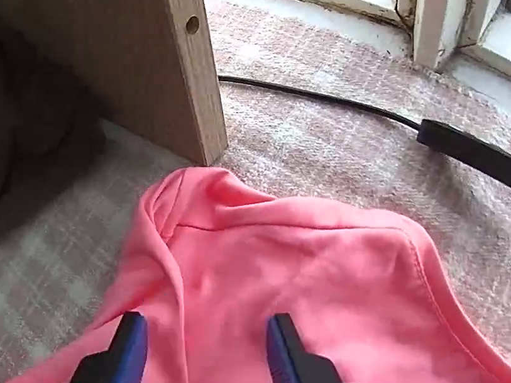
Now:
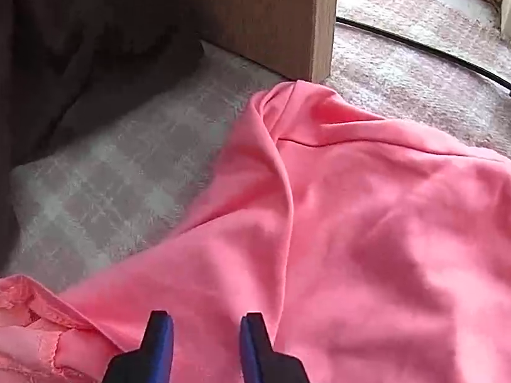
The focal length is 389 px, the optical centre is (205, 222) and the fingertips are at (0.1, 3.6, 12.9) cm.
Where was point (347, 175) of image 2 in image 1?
[237, 260]
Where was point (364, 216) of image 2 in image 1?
[253, 300]
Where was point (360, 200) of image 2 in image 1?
[249, 285]
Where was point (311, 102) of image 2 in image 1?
[203, 186]
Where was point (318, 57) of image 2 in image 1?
[207, 137]
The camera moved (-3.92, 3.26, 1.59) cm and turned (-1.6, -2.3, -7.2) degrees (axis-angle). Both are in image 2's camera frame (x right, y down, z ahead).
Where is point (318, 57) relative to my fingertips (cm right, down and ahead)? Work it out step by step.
In image 1: (207, 137)
Lens distortion: too large to triangulate
Depth by eye ~ 16.9 cm
Right of the camera ~ 5.4 cm
Down from the camera ~ -7.9 cm
Offset = (right, down, depth) - fingertips = (5.4, -7.9, 16.9) - (0.1, 3.6, 12.9) = (5.3, -11.5, 4.0) cm
Between the fingers? no
